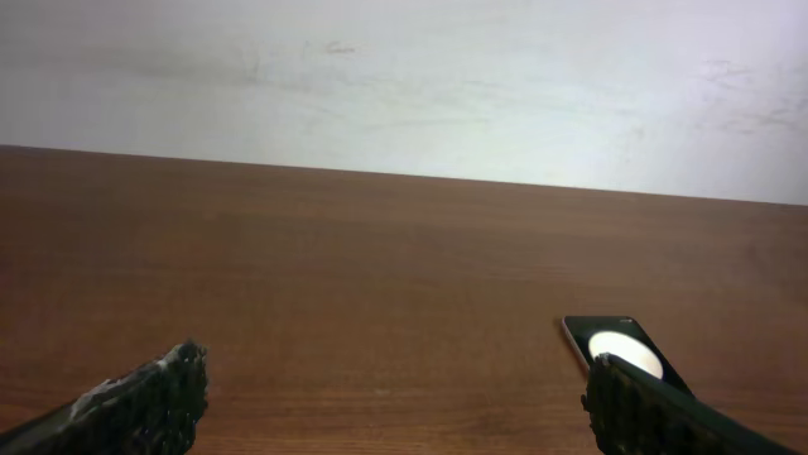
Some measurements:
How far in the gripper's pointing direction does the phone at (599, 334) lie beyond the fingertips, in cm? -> 20.9
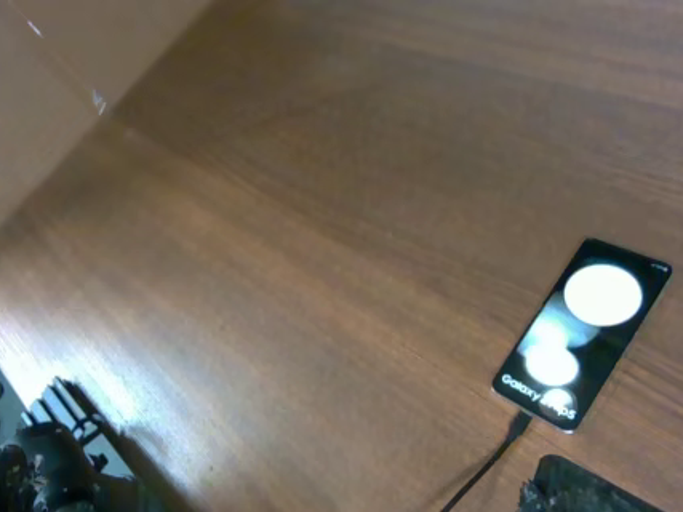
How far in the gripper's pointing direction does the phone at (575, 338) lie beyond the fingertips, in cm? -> 29.7
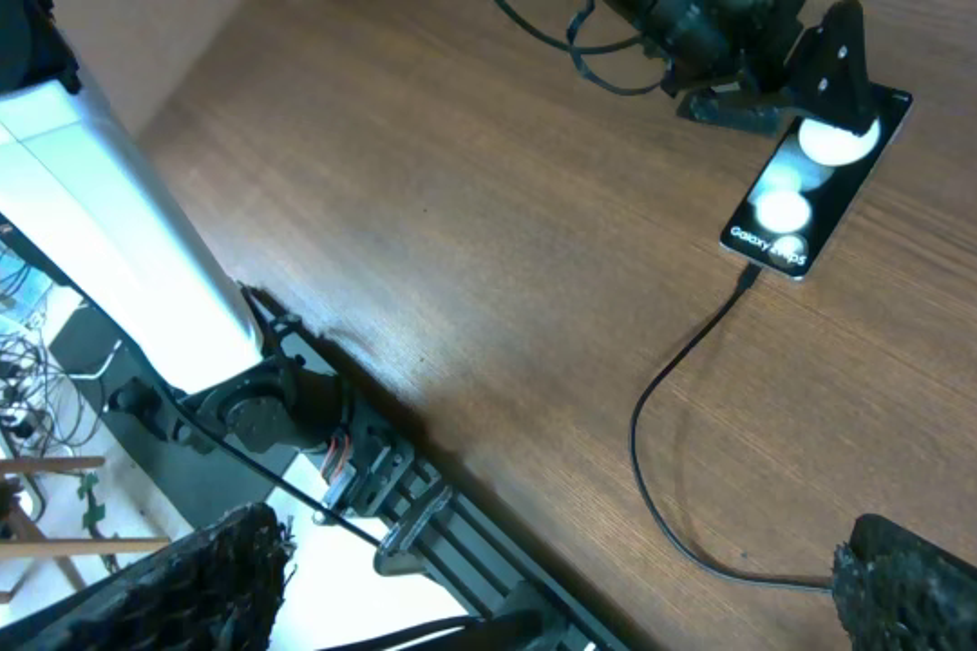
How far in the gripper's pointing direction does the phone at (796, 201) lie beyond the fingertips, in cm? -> 36.3
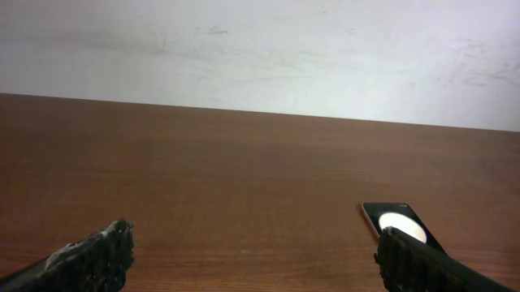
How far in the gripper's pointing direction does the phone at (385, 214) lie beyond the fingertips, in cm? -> 20.8
